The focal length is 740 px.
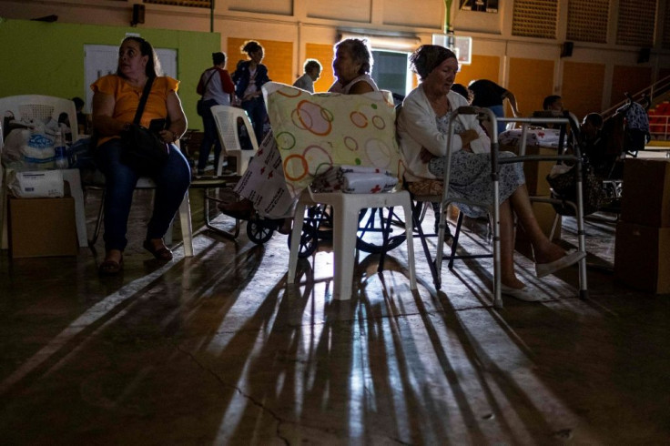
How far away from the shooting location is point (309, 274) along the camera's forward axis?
12.6 ft

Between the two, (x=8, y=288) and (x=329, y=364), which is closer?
(x=329, y=364)

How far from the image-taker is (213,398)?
2.16 metres

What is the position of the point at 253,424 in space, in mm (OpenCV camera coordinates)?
(-218, 540, 1991)

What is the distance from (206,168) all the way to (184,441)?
8.48 metres

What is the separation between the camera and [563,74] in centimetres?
1672

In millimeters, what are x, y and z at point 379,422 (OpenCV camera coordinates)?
(120, 543, 2020)

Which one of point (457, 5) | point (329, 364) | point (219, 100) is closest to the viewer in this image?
point (329, 364)

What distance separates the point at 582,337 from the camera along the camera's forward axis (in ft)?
9.39

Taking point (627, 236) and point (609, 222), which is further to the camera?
point (609, 222)

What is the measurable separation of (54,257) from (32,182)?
43 centimetres

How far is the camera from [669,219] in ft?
11.7

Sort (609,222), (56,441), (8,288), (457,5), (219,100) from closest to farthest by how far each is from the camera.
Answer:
(56,441)
(8,288)
(609,222)
(219,100)
(457,5)

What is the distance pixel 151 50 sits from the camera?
4156 mm

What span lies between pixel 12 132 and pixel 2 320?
5.70 feet

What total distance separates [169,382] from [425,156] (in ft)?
6.23

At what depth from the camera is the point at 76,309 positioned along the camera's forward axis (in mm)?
3076

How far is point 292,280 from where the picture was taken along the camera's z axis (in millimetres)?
3646

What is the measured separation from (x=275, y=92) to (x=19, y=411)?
73.4 inches

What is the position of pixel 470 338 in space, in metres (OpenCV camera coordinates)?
(0.51, 0.44, 2.82)

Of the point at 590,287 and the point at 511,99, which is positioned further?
the point at 511,99

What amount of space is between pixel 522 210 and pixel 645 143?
542 centimetres

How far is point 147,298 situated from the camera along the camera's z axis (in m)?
3.29
